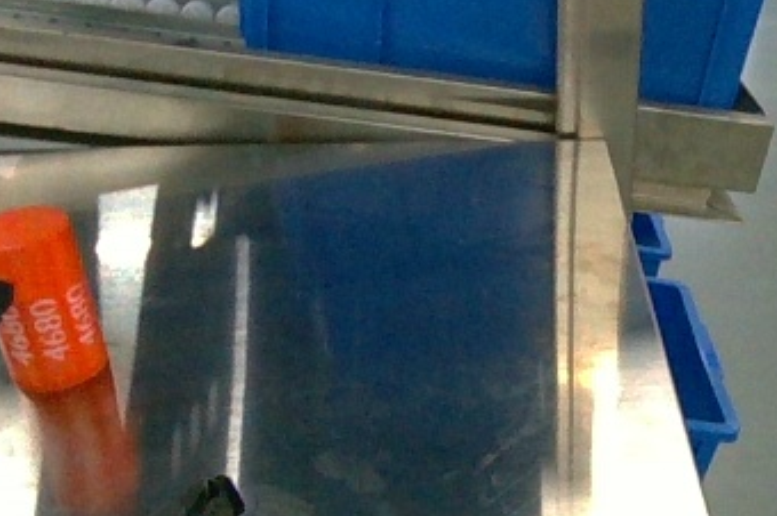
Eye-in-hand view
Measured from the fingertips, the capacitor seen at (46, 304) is 412 millimeters away.
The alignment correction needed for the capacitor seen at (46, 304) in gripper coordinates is 239 millimeters to the left and 153 millimeters down.
